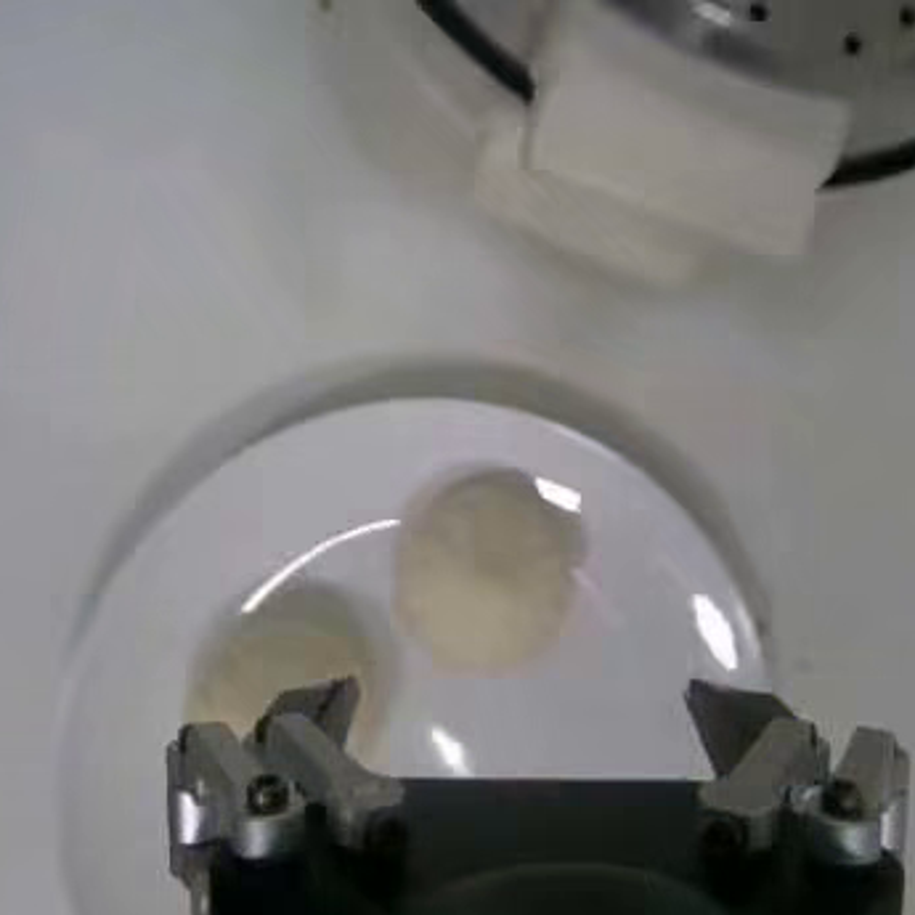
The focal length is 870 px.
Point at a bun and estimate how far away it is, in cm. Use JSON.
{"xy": [486, 563], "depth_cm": 39.8}
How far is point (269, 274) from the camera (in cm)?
39.2
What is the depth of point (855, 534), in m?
0.44
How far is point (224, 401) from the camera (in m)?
0.39
